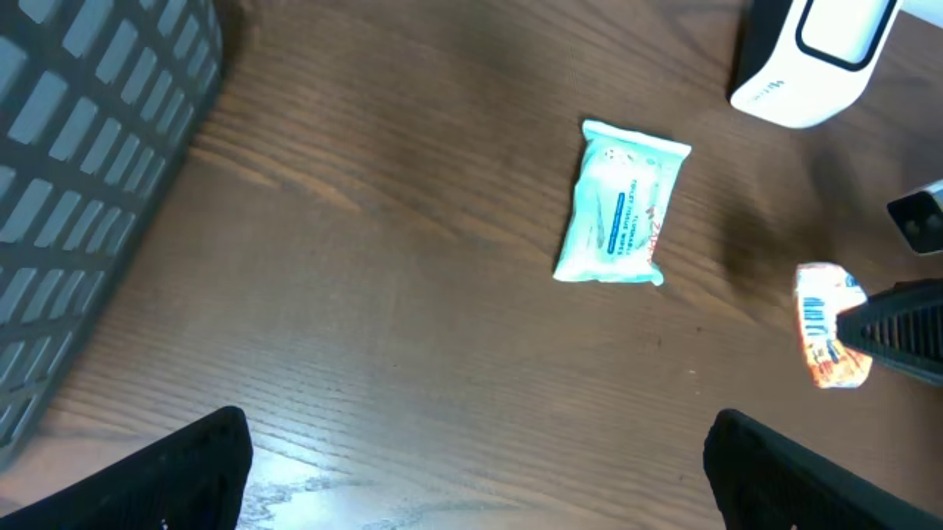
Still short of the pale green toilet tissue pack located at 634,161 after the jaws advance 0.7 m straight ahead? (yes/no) no
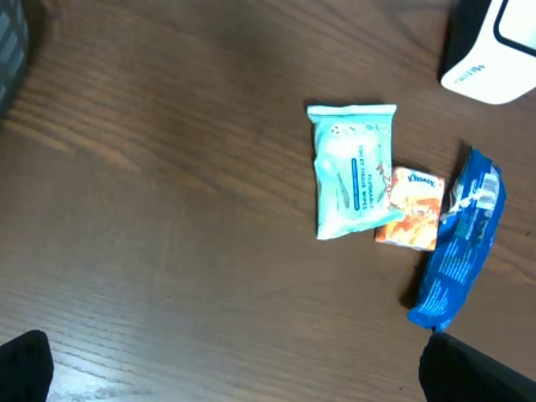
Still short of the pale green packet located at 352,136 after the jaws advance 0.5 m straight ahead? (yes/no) no
